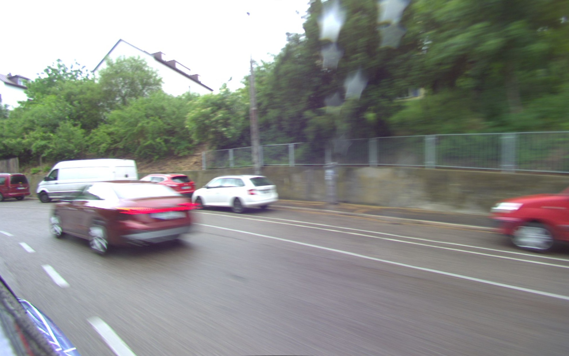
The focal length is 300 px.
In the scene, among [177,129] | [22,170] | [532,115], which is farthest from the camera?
[22,170]

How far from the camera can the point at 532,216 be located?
5602mm

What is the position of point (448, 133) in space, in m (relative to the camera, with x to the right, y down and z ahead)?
(5.83, -1.47, 10.22)

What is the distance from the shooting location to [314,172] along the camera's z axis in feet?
47.1

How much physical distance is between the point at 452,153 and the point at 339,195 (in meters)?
4.66

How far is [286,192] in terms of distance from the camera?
1533 cm

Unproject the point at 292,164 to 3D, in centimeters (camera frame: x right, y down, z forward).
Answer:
(64, -64, 1554)

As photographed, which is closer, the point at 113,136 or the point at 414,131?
the point at 414,131

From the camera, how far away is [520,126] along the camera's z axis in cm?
958

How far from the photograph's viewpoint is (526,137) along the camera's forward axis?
992 centimetres

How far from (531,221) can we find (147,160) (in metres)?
24.8

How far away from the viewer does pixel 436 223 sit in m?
8.34

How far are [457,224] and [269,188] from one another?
651 centimetres

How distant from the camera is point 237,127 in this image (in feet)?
62.0

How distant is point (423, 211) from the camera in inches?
398

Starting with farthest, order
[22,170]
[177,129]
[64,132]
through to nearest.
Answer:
[22,170], [64,132], [177,129]

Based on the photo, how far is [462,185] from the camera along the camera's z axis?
9.75 m

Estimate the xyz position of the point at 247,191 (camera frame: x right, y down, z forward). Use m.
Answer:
(-1.25, 0.54, 11.31)

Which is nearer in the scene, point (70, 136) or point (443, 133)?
point (443, 133)

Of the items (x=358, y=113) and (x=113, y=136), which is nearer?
(x=358, y=113)

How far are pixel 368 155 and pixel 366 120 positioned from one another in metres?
1.87

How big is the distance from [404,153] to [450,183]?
2748 millimetres

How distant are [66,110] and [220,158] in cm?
1725
